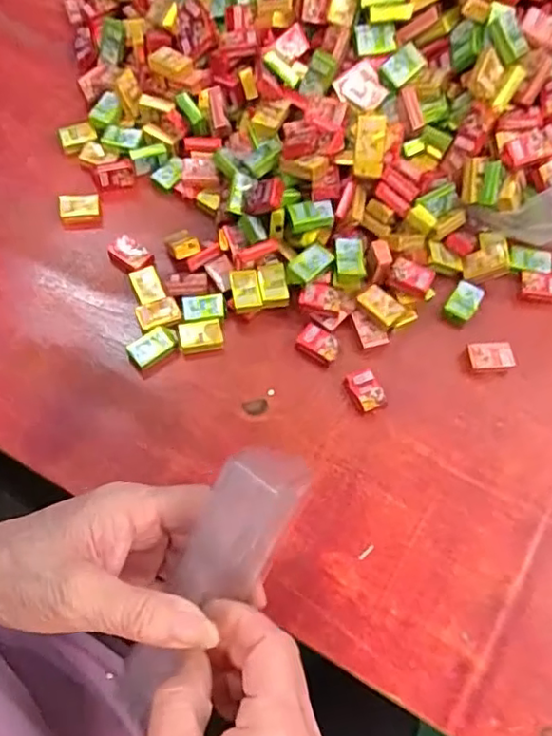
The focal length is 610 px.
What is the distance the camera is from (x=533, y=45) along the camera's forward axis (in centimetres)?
40.8

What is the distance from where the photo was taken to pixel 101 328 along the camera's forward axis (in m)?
0.374

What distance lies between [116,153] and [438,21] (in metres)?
0.217

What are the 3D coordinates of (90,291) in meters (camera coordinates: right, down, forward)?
(-0.119, -0.045, 0.388)

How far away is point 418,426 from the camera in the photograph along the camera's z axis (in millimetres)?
367

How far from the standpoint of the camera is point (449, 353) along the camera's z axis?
39.1 centimetres

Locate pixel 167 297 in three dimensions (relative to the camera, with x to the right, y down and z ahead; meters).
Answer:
(-0.069, -0.039, 0.382)

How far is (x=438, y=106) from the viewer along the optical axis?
41.1 cm

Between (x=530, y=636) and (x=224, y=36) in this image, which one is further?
(x=224, y=36)

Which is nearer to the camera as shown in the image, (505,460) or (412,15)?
(505,460)

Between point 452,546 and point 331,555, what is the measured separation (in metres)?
0.066

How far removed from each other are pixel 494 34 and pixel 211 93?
17.3cm

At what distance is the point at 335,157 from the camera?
0.398 m

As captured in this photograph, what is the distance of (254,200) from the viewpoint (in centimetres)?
38.6

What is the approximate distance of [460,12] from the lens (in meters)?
0.412

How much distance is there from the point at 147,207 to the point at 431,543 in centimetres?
28.0

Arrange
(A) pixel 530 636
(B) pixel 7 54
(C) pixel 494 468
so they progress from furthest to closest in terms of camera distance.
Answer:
(B) pixel 7 54, (C) pixel 494 468, (A) pixel 530 636

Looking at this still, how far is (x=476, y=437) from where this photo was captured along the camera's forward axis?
14.42 inches

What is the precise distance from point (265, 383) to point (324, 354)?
40 millimetres

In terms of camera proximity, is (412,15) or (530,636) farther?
(412,15)

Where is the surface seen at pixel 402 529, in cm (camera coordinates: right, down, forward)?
(6.8, 9.2, 33.4)

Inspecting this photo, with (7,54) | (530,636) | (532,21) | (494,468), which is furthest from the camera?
(7,54)

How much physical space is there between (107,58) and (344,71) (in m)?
0.172
